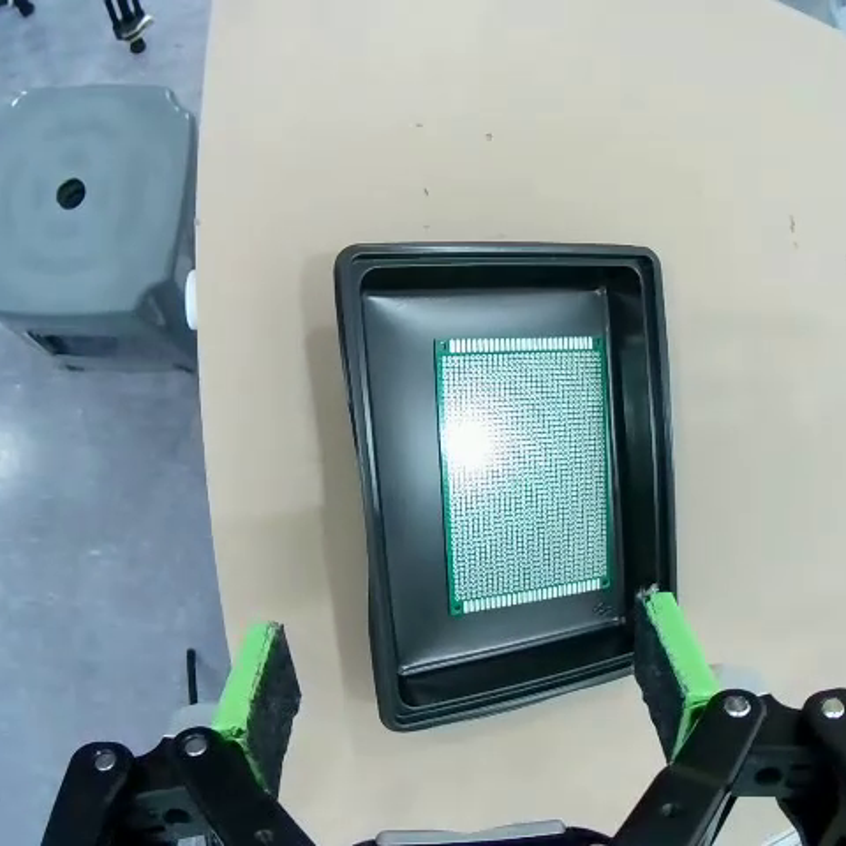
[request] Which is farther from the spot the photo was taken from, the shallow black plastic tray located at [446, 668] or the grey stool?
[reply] the grey stool
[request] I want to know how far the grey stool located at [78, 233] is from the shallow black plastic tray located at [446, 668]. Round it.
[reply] approx. 63 cm
